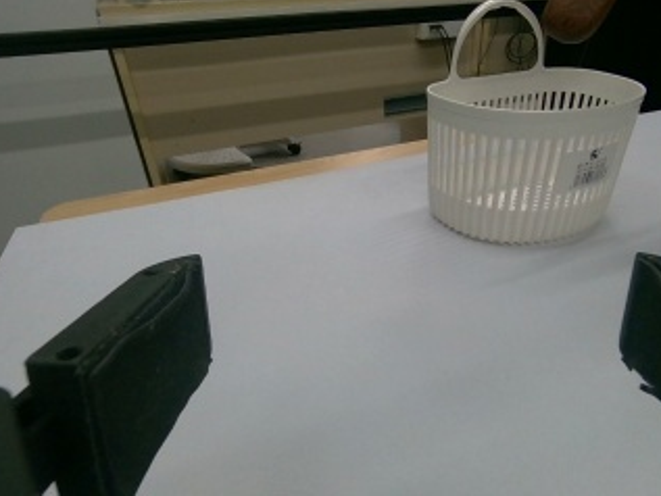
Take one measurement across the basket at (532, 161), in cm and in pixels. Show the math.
Physical size ≈ 14.4 cm
Edges: (428, 97), (622, 162)
Apparent size = √((622 − 428)² + (162 − 97)²) = 205 px
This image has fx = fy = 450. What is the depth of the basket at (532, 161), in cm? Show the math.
Depth = focal length × physical size ÷ apparent size = 450 × 14.4 ÷ 205 = 31.6 cm
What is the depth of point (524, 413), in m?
0.207
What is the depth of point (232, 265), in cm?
31.9
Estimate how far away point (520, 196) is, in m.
0.305
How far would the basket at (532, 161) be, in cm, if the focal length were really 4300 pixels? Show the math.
Depth = focal length × physical size ÷ apparent size = 4300 × 14.4 ÷ 205 = 302.0 cm
